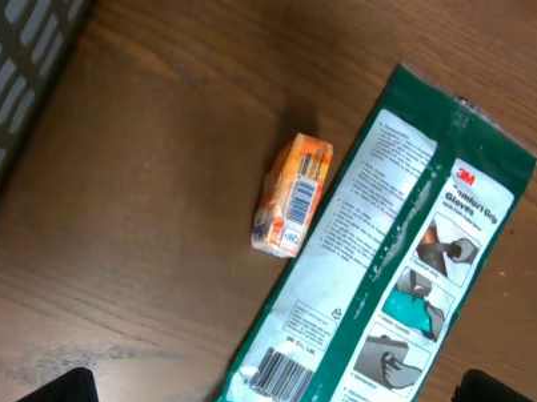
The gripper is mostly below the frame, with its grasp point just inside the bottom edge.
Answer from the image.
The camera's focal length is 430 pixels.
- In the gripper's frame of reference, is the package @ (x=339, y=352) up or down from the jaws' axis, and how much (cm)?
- Down 13.6 cm
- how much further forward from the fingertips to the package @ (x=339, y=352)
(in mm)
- 171 mm
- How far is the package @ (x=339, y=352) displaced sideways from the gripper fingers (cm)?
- Right 4.9 cm
